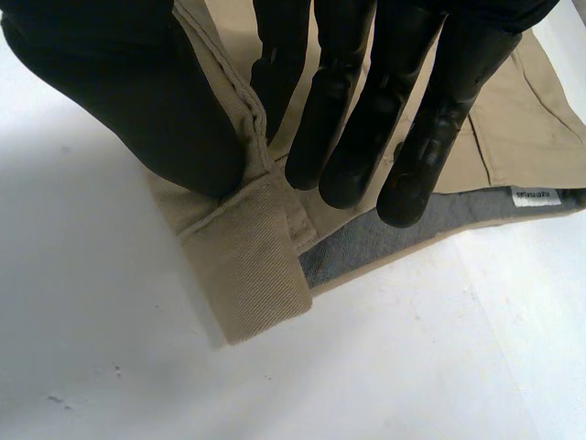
Between point [255, 407] and the white label at [533, 194], the one that lies farther from the camera is the white label at [533, 194].
The distance separating point [255, 407] and the white label at [533, 194] is roughly 24.4 centimeters.
Along the camera's viewing axis, point [59, 240] is 12.5 centimeters out.
Of the two, point [66, 324] and point [481, 115], the one nearest the camera is point [66, 324].
The distance from the camera to point [432, 145] is 11.0 centimeters.
